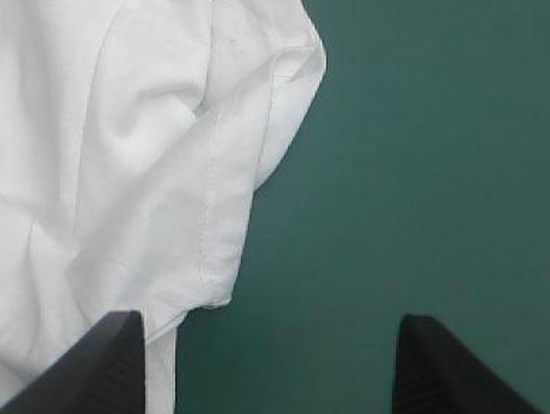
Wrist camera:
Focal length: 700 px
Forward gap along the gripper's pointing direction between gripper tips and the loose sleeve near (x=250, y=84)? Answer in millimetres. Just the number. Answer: 190
